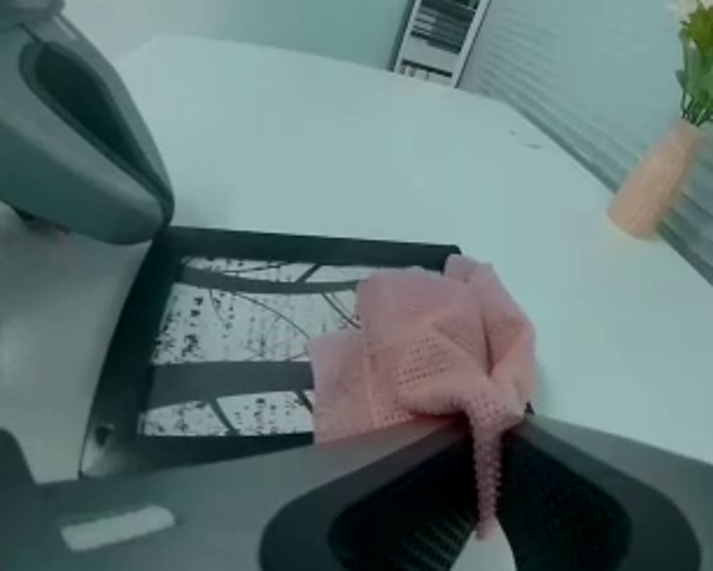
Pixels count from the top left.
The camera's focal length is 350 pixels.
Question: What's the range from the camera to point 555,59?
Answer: 478 mm

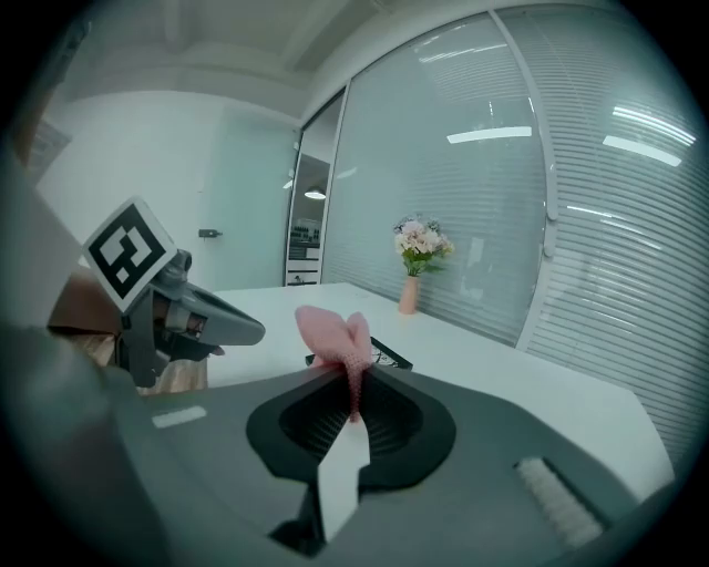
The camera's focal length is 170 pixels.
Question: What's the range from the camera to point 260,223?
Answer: 1617 mm

